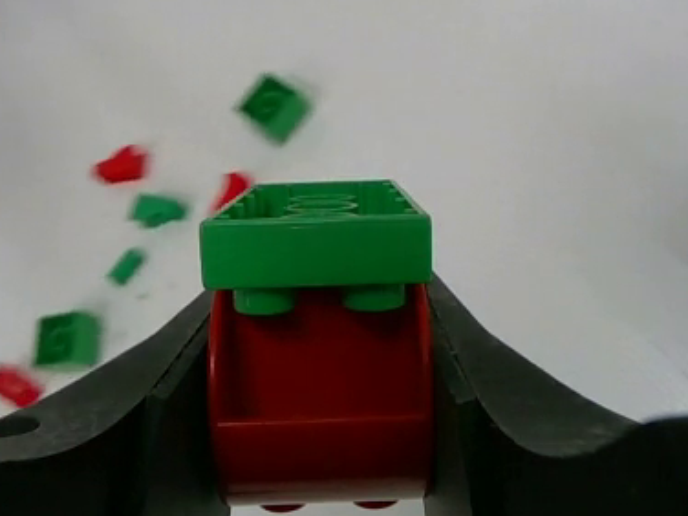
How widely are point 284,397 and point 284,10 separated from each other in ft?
1.383

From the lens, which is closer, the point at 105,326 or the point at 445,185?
the point at 445,185

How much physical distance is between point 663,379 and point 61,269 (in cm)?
37.0

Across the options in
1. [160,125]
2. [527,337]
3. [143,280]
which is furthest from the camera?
[160,125]

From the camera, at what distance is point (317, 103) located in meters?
0.447

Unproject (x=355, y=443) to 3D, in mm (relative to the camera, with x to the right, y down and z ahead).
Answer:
(2, 26, 106)

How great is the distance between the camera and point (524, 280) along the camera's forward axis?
0.364 meters

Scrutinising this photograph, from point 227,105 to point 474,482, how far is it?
1.415 feet

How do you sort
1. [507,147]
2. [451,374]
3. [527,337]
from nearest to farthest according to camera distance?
1. [451,374]
2. [527,337]
3. [507,147]

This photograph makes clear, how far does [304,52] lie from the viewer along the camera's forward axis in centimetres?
46.3

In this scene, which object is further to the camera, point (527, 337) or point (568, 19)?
point (568, 19)

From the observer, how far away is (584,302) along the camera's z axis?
1.145ft

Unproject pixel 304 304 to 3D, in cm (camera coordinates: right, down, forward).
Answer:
(-0.6, 0.7, 10.9)

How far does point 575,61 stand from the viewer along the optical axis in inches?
15.31

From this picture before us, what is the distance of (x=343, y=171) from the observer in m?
0.425

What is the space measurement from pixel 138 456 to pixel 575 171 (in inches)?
13.14

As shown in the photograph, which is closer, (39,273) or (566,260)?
(566,260)

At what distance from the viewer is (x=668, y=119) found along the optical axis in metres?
0.359

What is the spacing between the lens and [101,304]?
46.3 cm

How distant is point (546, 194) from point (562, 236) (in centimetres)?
2.5

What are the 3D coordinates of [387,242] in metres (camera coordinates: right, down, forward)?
(0.006, -0.002, 0.101)

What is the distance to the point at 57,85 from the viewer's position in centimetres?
54.7

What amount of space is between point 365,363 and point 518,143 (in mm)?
304
